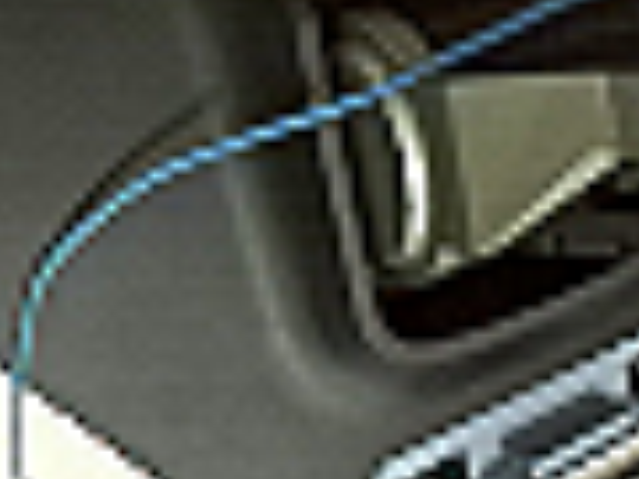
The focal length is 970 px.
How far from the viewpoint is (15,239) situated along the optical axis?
1.370 feet

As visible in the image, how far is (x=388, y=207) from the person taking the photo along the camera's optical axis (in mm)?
421

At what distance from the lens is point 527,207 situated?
0.367 metres

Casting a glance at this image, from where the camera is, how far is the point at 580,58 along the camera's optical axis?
33.5 centimetres

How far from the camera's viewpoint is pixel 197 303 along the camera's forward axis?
444 mm

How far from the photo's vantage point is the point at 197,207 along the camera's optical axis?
0.438 m

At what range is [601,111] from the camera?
329 mm

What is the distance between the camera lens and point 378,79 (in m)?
0.391

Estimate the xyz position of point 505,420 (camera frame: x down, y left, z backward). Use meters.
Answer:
(0.098, -0.102, -0.522)

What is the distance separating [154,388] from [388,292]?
0.440 feet

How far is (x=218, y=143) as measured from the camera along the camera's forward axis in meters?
0.432

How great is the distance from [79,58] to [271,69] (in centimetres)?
8.0

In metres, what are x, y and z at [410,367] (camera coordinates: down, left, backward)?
(0.064, -0.046, -0.488)

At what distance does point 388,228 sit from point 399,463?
137 millimetres

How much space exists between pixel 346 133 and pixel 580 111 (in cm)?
12.3

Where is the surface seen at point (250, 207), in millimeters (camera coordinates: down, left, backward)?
(-15, 30, -445)

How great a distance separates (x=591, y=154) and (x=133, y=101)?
0.658 feet

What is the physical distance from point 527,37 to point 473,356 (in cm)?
18.8
